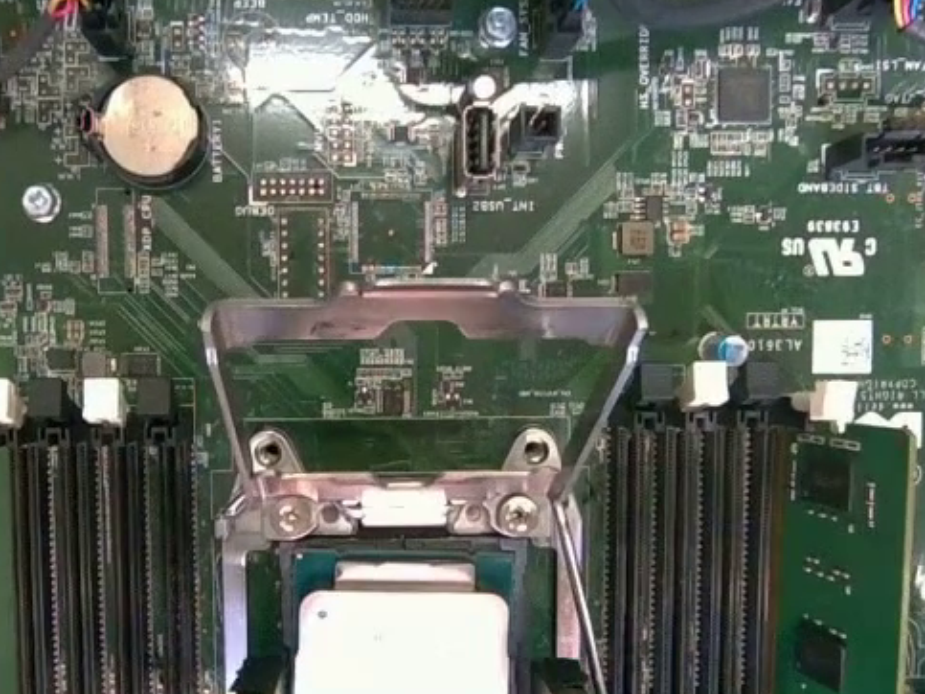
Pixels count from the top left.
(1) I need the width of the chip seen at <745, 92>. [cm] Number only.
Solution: 1.1
